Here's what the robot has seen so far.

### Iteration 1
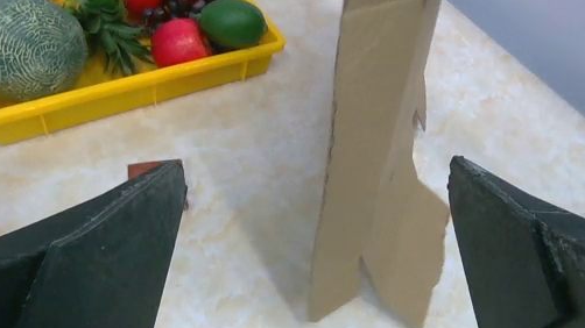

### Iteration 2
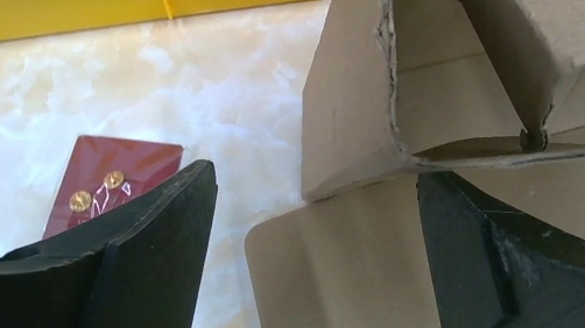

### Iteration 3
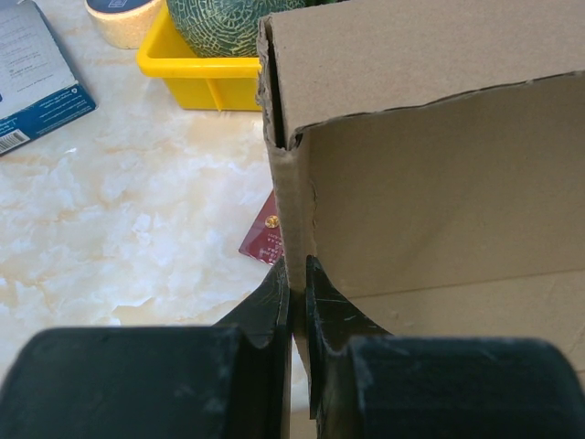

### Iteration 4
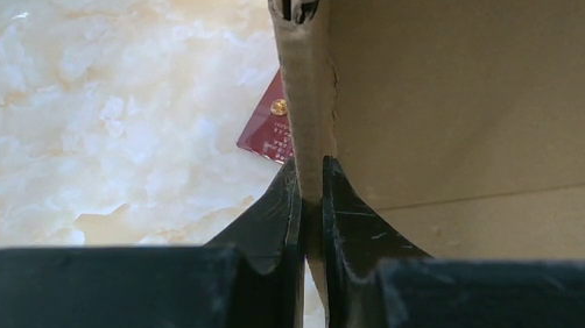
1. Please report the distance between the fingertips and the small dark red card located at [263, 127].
12.0 cm
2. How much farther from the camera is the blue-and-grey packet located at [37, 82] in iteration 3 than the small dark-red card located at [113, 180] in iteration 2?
9.5 cm
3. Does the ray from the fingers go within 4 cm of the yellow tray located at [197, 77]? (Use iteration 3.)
No
